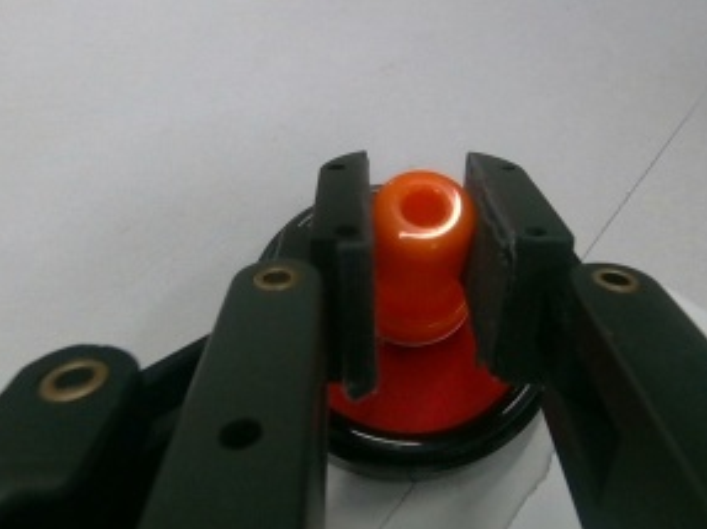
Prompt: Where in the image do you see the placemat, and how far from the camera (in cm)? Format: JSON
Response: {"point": null, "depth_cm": null}

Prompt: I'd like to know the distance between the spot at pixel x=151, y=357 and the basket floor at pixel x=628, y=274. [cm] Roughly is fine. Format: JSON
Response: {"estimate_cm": null}

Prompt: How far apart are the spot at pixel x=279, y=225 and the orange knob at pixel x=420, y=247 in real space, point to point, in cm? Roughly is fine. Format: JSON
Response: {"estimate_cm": 6}

